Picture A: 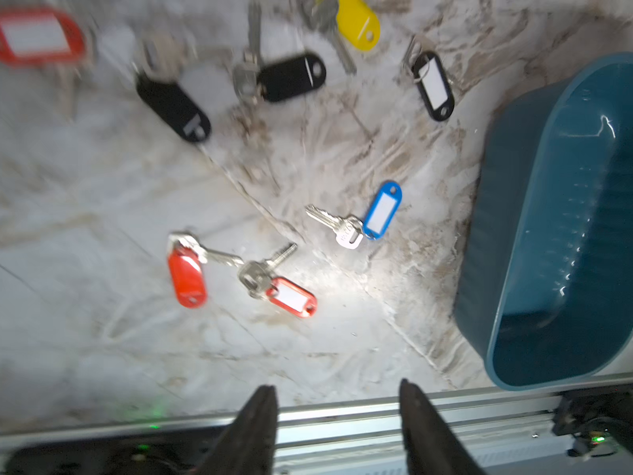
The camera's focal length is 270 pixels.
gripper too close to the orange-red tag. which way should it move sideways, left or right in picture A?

right

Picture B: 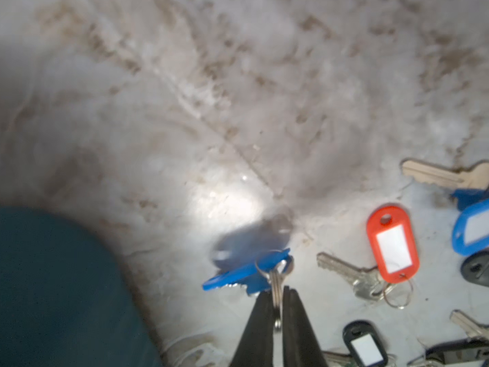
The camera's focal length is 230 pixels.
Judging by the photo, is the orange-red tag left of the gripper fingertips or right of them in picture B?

right

